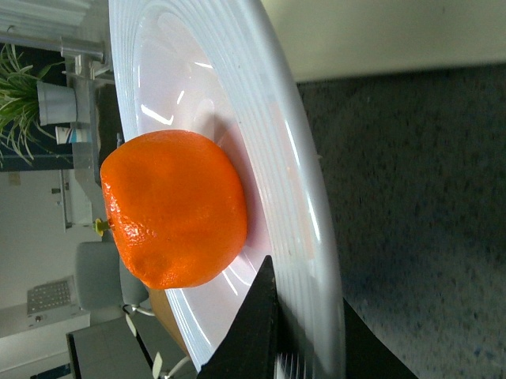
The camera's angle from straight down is 56°.
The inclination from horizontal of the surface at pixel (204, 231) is 86°.
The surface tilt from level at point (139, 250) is 47°.
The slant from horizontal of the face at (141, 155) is 64°.
